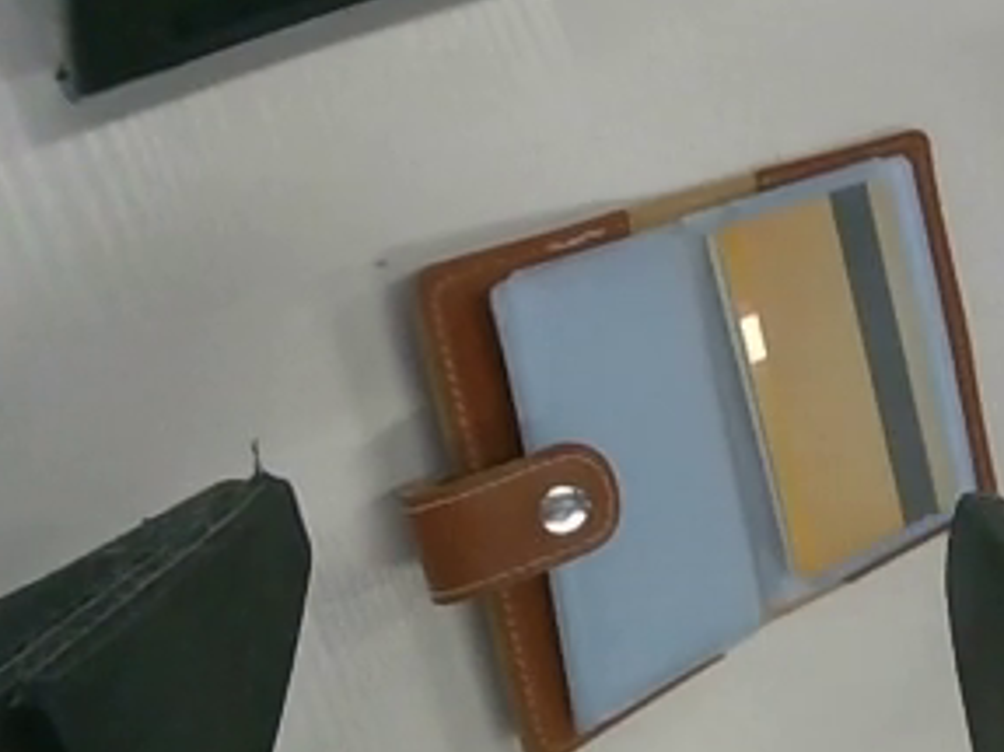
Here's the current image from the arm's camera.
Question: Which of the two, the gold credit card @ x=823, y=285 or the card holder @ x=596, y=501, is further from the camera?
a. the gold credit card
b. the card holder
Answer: a

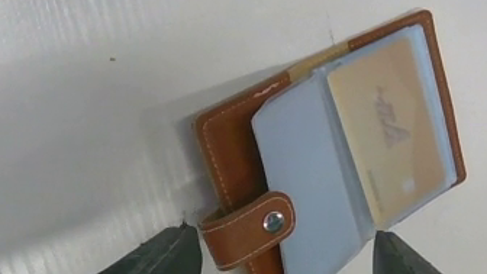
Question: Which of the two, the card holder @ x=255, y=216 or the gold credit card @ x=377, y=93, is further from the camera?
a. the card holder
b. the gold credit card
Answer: b

